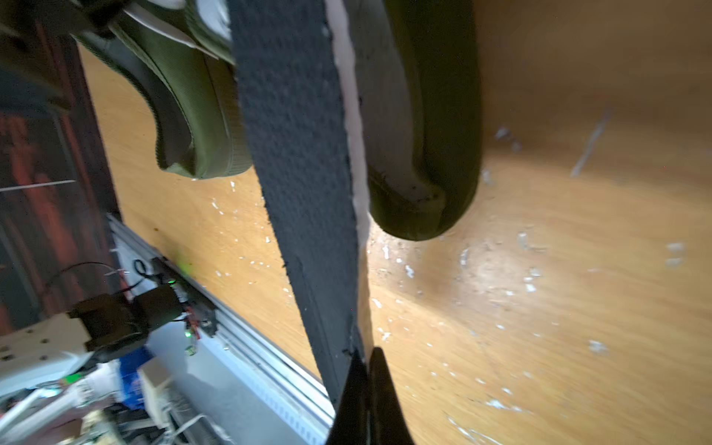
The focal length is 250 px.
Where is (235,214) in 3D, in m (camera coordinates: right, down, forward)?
(-0.156, -0.008, 0.315)

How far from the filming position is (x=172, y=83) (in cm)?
20.0

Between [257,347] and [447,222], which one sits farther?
[257,347]

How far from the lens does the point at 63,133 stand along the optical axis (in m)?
0.511

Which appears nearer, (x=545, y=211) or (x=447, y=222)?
(x=545, y=211)

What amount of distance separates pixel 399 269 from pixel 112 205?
0.757 metres

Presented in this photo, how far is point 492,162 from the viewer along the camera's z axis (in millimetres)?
150

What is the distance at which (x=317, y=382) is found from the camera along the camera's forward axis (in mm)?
316

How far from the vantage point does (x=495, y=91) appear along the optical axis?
0.140 m

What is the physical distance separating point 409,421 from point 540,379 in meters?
0.136

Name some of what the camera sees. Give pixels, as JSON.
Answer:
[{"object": "insole", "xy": [300, 154]}]

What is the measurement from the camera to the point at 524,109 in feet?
0.445

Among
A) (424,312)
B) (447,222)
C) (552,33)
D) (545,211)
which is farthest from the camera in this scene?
(424,312)

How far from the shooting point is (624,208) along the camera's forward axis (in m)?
0.126

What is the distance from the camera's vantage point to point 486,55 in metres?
0.138

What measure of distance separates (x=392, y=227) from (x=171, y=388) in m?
0.882

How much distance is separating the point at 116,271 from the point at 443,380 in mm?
839

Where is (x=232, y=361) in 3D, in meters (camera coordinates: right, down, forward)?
(-0.221, 0.230, 0.438)
